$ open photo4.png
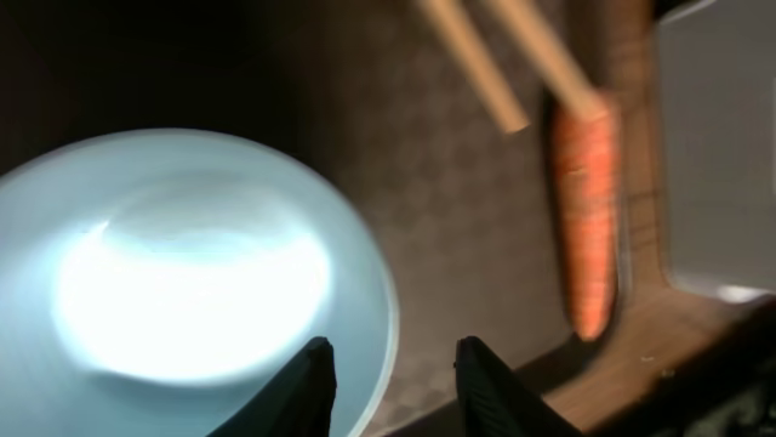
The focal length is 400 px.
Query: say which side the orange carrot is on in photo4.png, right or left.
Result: right
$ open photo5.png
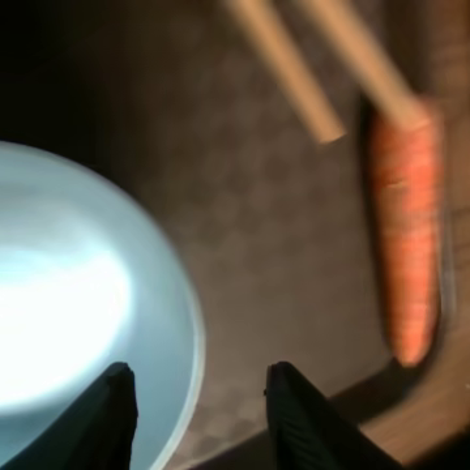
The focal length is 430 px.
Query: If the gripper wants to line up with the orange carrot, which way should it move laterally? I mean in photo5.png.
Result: right
